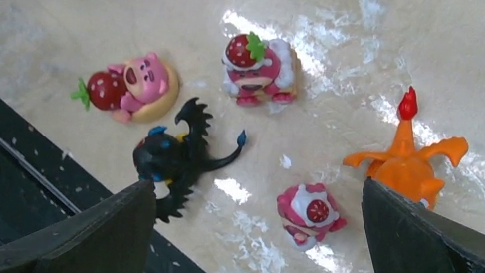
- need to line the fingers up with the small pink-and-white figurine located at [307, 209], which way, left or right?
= right
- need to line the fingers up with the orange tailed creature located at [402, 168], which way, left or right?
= right
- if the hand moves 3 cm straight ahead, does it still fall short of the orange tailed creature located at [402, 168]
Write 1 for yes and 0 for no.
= 1
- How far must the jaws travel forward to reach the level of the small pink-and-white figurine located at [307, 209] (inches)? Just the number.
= 1.3
